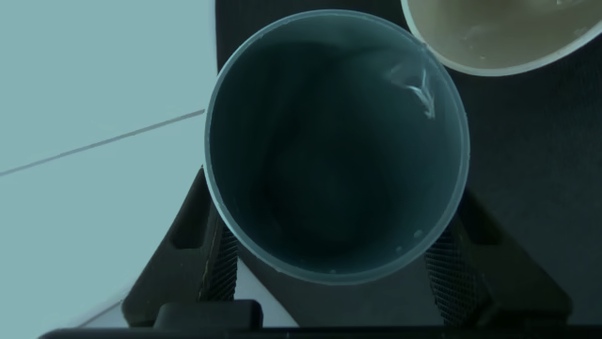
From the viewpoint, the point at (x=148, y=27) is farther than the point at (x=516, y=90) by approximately 0.181 m.
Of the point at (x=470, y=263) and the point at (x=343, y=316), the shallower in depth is the point at (x=470, y=263).
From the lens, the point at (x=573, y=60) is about 0.167 m away.
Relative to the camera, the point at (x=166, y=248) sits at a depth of 0.081 m.
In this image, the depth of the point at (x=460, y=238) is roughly 0.083 m.
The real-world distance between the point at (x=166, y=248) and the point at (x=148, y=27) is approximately 0.381 m.
